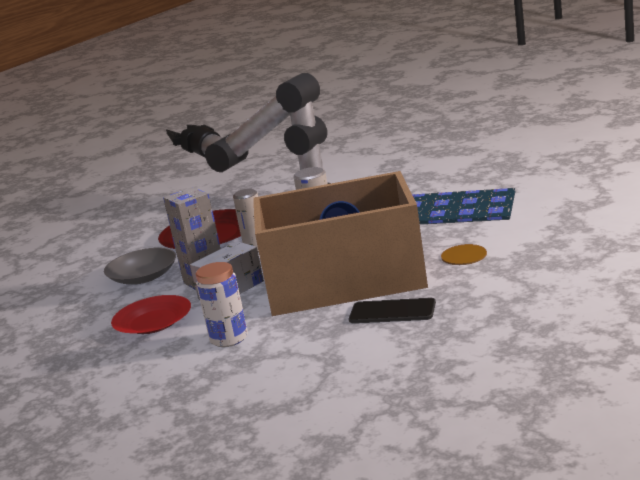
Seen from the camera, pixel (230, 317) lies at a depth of 179 centimetres.
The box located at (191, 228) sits 201 centimetres from the camera.
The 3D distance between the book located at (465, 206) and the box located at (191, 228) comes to 62 centimetres.
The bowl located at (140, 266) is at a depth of 222 centimetres.
